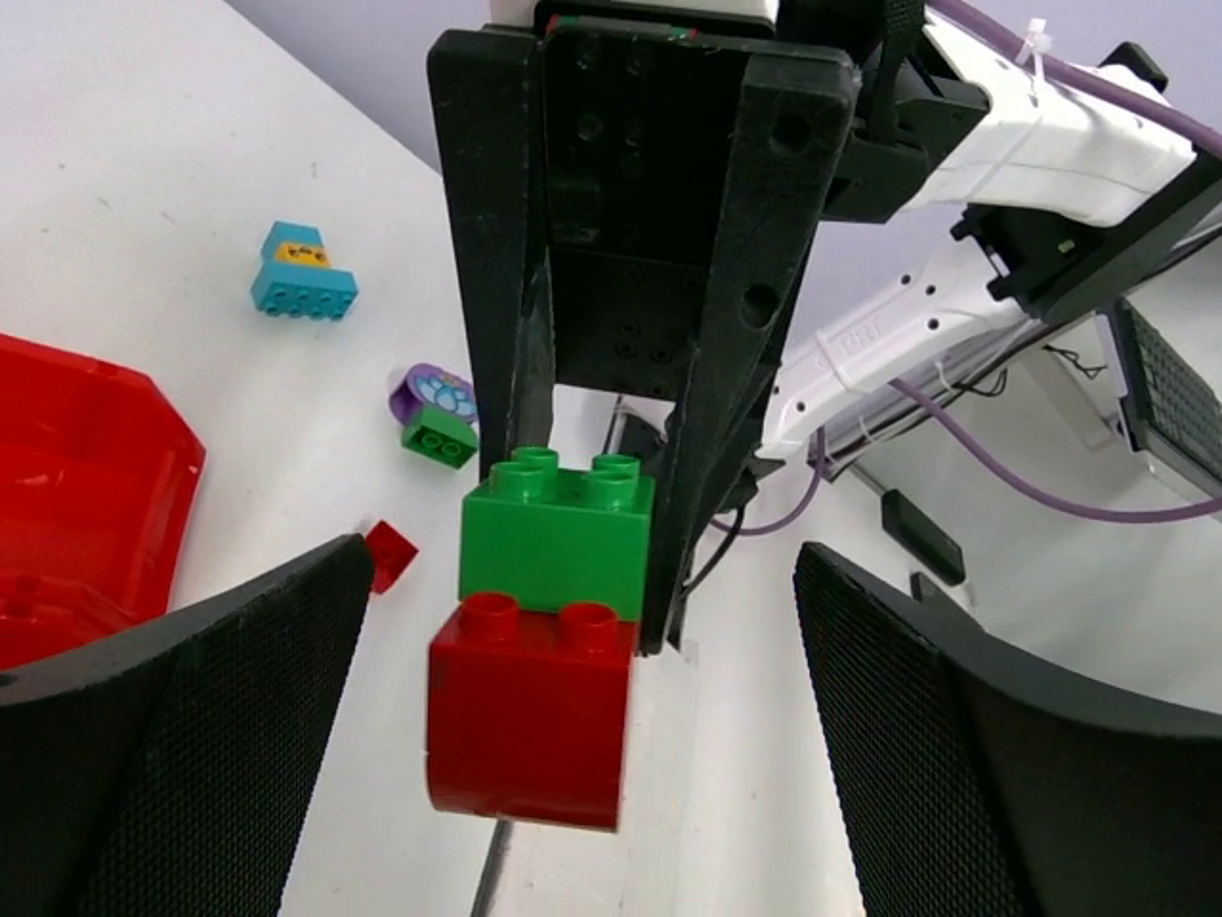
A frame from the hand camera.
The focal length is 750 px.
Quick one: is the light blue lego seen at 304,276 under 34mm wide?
No

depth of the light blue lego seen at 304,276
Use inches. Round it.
20in

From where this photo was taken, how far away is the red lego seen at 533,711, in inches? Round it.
4in

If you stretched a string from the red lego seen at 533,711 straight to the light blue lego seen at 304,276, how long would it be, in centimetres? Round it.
48cm

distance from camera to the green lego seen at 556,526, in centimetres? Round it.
13cm

